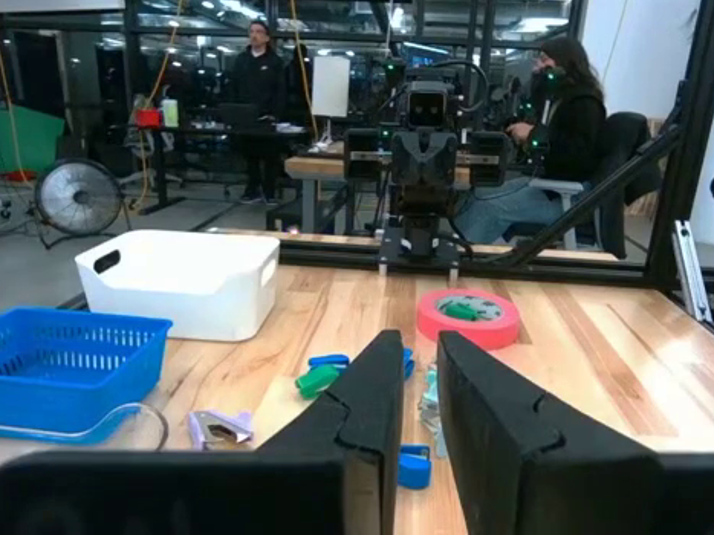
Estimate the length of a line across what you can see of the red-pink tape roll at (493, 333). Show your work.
Physical size ≈ 11.6 cm
Edge pixels: (417, 307), (519, 327)
Size in pixels = √((519 − 417)² + (327 − 307)²) = 104 px
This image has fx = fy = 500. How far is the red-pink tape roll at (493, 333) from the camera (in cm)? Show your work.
Distance = focal length × physical size ÷ size in pixels = 500 × 11.6 ÷ 104 = 55.8 cm
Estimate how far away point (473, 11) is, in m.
4.571
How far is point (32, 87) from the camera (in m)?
4.606
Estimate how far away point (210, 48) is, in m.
4.343
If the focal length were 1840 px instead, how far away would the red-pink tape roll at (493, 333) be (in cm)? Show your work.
Distance = focal length × physical size ÷ size in pixels = 1840 × 11.6 ÷ 104 = 205.2 cm
